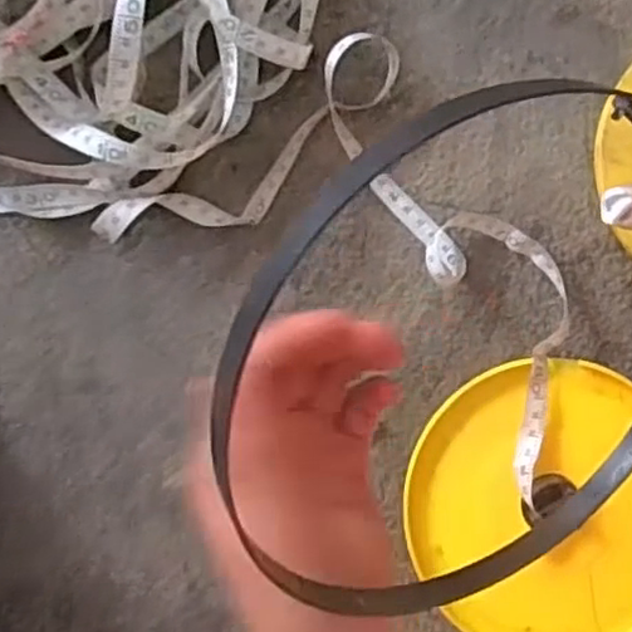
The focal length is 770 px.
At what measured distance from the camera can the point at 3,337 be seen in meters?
0.442

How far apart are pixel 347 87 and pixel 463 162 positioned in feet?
0.238

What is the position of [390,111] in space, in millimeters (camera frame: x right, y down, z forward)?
(42, -110, 404)

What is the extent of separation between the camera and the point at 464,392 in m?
0.399

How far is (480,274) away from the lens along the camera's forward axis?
1.328 ft

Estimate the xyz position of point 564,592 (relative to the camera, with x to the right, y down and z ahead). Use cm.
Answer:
(13.0, 14.1, 38.7)

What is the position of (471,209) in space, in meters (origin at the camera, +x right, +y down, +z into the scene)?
(0.086, -0.059, 0.404)

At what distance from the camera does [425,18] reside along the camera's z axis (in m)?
0.402

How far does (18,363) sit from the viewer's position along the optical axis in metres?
0.443

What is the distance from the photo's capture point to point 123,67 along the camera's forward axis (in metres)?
0.368

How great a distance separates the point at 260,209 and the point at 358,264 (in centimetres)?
5.8

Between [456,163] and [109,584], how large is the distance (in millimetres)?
288

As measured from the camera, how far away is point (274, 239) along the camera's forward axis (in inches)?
16.39

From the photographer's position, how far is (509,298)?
1.319 ft

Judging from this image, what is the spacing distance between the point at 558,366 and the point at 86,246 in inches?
10.00

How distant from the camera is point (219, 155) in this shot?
0.415 m

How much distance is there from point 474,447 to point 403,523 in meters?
0.053
